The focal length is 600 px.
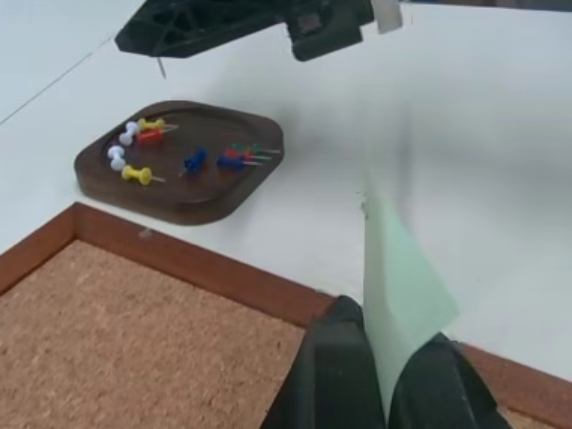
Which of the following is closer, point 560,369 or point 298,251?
point 560,369

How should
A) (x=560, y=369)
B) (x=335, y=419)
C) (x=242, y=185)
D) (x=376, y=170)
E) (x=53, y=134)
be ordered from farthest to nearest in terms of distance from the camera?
(x=53, y=134)
(x=376, y=170)
(x=242, y=185)
(x=560, y=369)
(x=335, y=419)

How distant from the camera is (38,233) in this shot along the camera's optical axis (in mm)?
250

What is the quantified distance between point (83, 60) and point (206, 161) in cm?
19.4

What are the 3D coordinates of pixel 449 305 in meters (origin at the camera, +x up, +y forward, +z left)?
(-0.013, 0.080, -0.023)

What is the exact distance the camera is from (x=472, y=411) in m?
0.064

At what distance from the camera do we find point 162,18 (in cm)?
24.6

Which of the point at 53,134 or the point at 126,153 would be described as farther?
the point at 53,134

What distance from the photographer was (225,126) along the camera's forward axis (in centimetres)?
32.8

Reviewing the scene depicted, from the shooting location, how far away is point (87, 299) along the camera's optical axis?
0.220 meters

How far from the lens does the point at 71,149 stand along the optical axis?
1.094 feet

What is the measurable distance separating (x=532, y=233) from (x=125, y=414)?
0.609ft

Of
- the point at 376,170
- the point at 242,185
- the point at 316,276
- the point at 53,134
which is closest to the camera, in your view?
the point at 316,276

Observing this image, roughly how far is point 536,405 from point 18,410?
0.519 ft

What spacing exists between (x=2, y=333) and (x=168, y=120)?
16.3 cm

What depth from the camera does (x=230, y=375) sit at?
7.38 inches

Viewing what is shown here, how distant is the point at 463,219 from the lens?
26.8 cm

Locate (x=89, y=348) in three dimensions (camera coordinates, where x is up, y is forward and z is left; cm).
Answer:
(-4.6, 19.9, 6.6)

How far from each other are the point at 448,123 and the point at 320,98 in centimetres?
8.2

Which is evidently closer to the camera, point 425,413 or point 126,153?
point 425,413

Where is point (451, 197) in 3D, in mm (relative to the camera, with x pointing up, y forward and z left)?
(8, 284, -80)

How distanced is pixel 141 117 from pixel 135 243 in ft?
0.383

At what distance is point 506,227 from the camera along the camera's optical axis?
26.3 centimetres
